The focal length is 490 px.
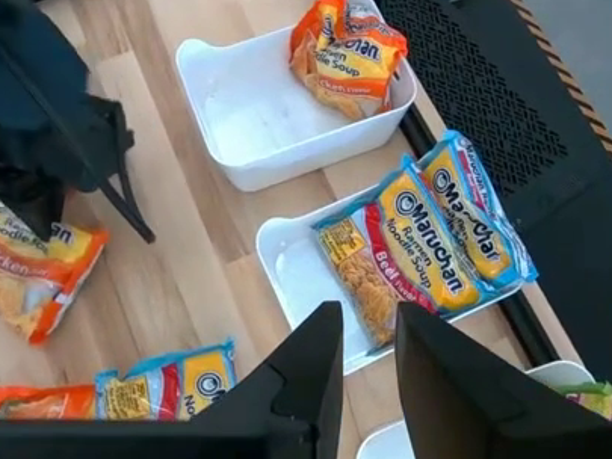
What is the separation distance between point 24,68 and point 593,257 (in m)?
1.410

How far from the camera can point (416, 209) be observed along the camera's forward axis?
0.409 metres

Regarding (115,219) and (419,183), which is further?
(115,219)

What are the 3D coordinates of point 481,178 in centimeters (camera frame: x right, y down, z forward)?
(14.2, -4.1, 39.0)

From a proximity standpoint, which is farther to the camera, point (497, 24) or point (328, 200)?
point (497, 24)

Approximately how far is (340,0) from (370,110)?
10.3cm

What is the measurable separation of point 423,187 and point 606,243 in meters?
1.180

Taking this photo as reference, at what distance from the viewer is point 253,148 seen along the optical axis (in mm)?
510

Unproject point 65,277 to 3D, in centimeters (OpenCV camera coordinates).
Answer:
(-21.4, 4.3, 44.4)

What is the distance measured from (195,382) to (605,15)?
1.820m

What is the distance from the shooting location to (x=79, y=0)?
0.571 metres

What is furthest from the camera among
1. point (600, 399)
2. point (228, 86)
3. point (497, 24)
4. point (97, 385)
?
point (497, 24)

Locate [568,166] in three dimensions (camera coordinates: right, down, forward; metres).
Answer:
(0.442, -0.106, 0.805)

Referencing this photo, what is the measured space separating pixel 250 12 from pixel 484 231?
37.0 centimetres

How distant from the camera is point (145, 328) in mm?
459

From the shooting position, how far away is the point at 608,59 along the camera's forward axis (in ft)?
5.066

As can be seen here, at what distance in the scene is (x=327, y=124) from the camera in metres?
0.517

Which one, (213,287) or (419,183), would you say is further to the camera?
(213,287)

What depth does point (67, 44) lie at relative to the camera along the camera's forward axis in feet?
0.962

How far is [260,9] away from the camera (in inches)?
22.33

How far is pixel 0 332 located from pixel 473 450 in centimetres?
49.9

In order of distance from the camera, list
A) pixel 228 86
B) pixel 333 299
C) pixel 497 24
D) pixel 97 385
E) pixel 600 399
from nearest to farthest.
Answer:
1. pixel 600 399
2. pixel 97 385
3. pixel 333 299
4. pixel 228 86
5. pixel 497 24

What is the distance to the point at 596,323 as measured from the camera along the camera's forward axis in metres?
1.253
